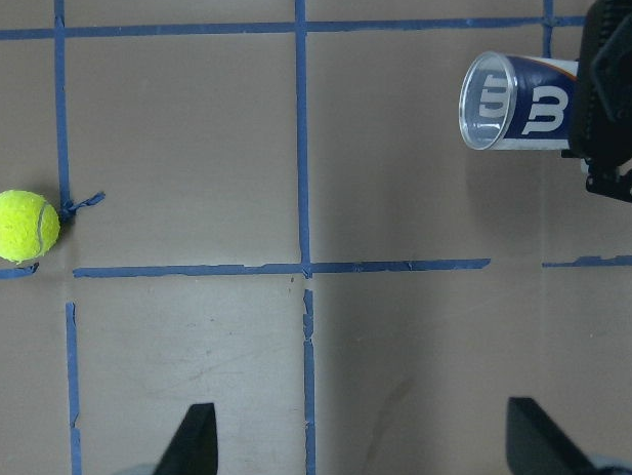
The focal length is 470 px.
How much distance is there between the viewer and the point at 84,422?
0.489 meters

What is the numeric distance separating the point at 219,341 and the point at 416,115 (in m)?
0.302

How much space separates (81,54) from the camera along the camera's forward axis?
0.475 meters

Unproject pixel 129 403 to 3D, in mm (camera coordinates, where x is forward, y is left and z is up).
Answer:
(487, 191, -170)

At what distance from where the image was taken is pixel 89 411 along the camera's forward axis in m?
0.488

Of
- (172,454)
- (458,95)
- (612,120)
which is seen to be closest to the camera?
(172,454)

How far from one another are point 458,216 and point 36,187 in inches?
16.75

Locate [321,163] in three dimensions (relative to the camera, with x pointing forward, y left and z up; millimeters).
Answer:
(475, -5, 74)

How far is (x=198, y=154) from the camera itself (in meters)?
0.477

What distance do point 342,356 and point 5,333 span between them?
1.131ft

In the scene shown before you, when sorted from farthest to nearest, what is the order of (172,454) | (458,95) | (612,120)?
(458,95), (612,120), (172,454)

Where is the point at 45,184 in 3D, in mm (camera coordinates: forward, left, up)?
(479, 272, 54)

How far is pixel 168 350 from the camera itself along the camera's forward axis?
0.484 meters

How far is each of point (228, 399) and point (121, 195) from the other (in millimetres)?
234

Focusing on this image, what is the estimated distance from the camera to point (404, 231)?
0.477 meters

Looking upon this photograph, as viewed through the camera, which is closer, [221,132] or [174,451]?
[174,451]

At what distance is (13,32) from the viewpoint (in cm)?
47.5

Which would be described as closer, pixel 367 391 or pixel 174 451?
pixel 174 451

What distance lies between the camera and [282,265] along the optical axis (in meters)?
0.480

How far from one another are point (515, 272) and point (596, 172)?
155 millimetres

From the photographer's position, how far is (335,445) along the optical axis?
0.485m

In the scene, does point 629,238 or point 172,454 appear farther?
point 629,238

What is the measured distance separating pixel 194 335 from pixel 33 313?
0.165 metres
